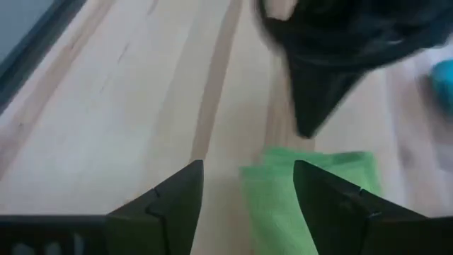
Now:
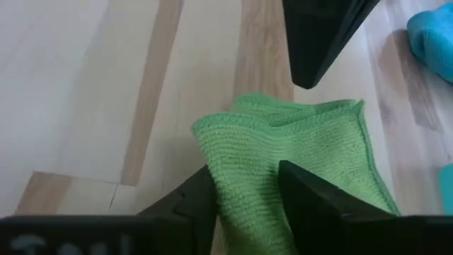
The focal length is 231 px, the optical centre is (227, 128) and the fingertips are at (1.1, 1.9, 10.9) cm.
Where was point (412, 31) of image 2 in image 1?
[435, 78]
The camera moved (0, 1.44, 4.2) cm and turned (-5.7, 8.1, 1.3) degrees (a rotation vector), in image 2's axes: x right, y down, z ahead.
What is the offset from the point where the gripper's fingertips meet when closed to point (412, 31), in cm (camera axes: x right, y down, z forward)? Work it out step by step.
Same point in image 1: (435, 78)
Lens distortion: small
With the camera's turn undone = (435, 78) rotated by (5.7, -8.1, -1.3) degrees = (385, 56)
Disparity in x = 385 - 412 = -27 px
Pixels from centre = 385 - 227 = 158 px
Depth = (focal length * move right - pixels from centre * move ahead) / disparity = (231 * 0 - 158 * 4.2) / (-27) = (0 - 663.6) / (-27) = -663.6 / (-27) = 24.6 cm
Right of the camera ~ 19.9 cm
Down from the camera ~ -10.5 cm
Offset = (right, down, depth) - fingertips = (19.9, -10.5, 24.6) - (1.1, 1.9, 10.9) = (18.8, -12.4, 13.7) cm
Between the fingers? no
